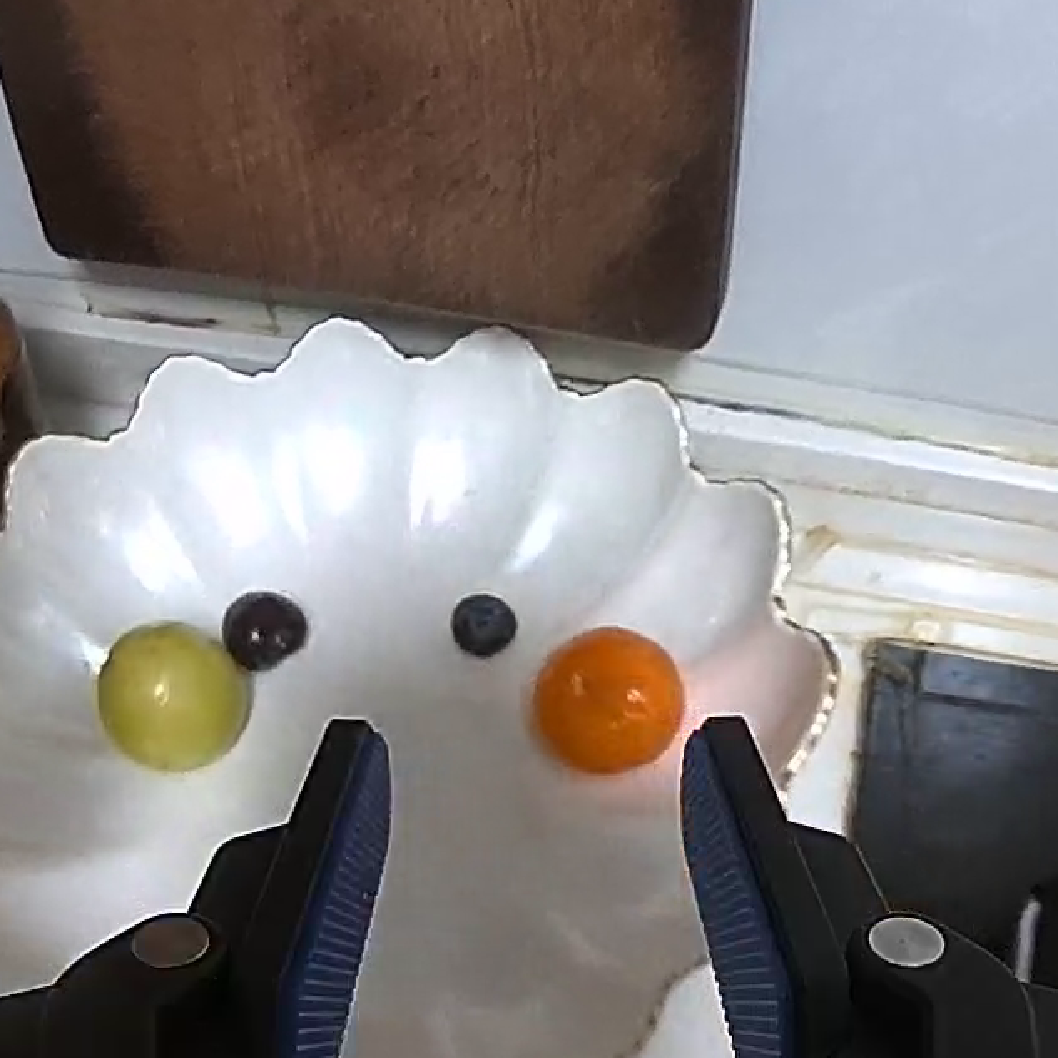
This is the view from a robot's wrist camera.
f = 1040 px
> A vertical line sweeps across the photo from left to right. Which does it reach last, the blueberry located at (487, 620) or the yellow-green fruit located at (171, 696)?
the blueberry
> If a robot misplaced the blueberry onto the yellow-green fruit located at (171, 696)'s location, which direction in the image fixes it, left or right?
right
